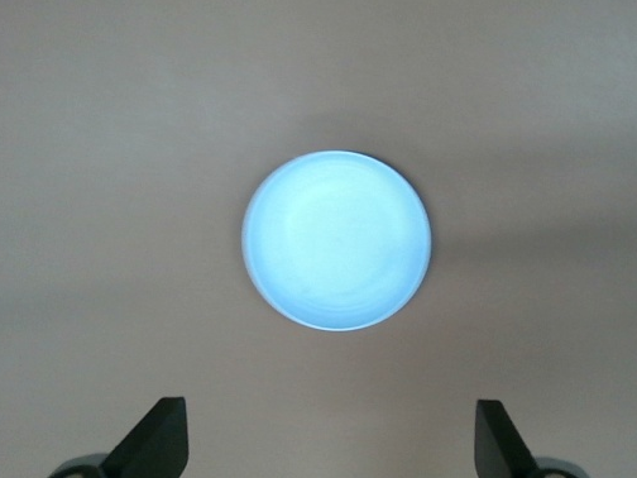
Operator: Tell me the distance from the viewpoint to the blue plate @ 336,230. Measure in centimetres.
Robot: About 54.3 cm from the camera.
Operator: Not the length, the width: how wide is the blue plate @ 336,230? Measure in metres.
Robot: I'd put it at 0.203 m.
